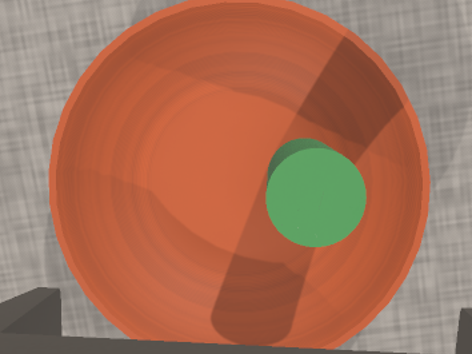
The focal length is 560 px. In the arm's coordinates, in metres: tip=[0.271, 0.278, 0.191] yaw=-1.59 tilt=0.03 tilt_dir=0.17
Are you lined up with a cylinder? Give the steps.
Cylinder: at (314, 193)
Going straight down, the gripper lands at: (264, 227)
Gap right in the image ≈ 0.015 m
Gap up in the image ≈ 0.028 m
Image right, in the arm's axes = (cos(yaw), sin(yaw)) = (cos(-1.59), sin(-1.59)) = (-0.019, -1.000)
Image up, in the arm's axes = (-sin(yaw), cos(yaw)) = (1.000, -0.019)
Move = gap right × image right + gap up × image up = 0.015 × (-0.019, -1.000) + 0.028 × (1.000, -0.019) = (0.028, -0.016) m
Target = tip + move = (0.271, 0.278) + (0.028, -0.016) = (0.299, 0.262) m
Distance to move = √(0.028² + (-0.016)²) = 0.032 m
Lined up (within 0.02 m)? 0.032 ≥ 0.02, so no
